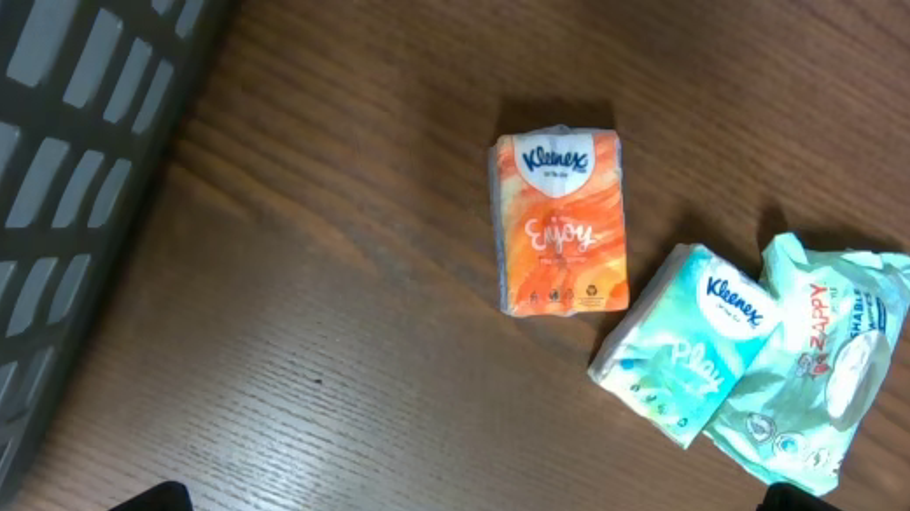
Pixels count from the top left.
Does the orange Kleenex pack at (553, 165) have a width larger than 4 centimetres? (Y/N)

Y

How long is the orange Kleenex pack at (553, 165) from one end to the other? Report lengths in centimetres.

I'd put the orange Kleenex pack at (553, 165) at 7.5 centimetres.

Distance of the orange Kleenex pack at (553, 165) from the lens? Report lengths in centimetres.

Roughly 22.9 centimetres from the viewpoint.

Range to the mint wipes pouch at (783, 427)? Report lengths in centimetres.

Roughly 24.8 centimetres from the viewpoint.

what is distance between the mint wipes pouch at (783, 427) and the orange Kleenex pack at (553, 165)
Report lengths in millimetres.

It's about 152 millimetres.

